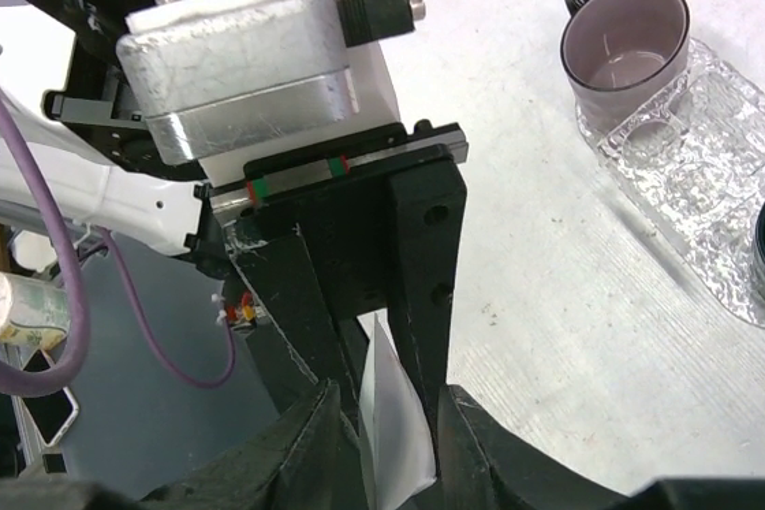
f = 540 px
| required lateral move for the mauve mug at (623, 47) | Right |
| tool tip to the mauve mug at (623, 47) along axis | 0.39 m |
